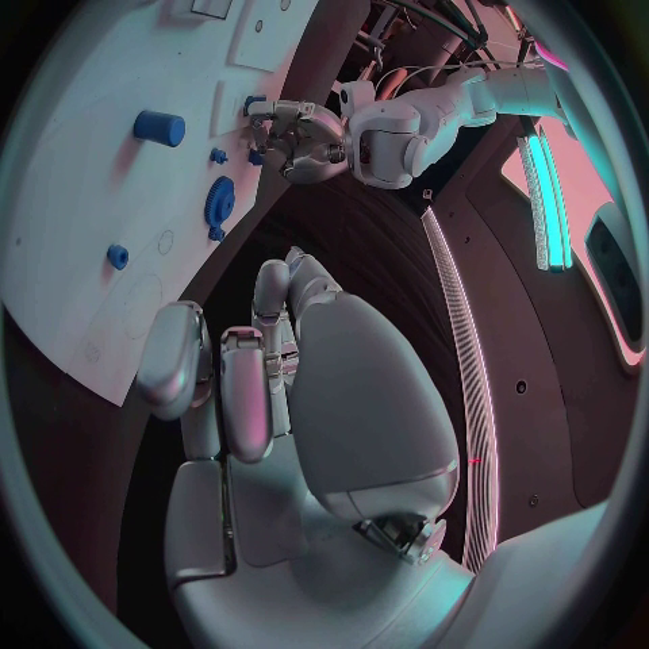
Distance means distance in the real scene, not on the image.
how far point 361,260 from point 409,202 174.9 centimeters
What's the range from the camera to point 375,280? 103.9 centimeters
What is the distance between the camera and point 409,202? 211.3 centimeters
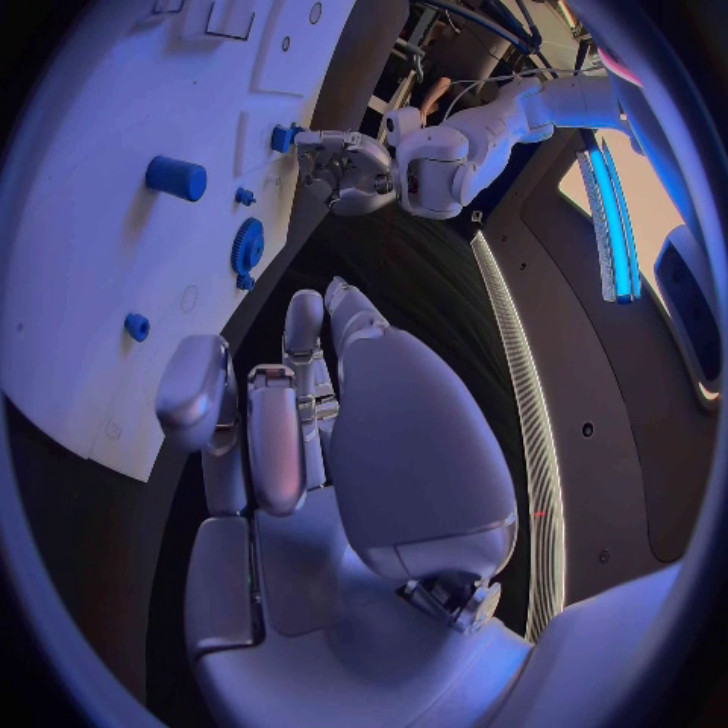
how far point 389,258 from point 495,331 105.3 centimeters
What's the range from the camera to point 513,455? 97.9 centimeters
What is the distance between the camera and point 495,331? 148.8 centimeters
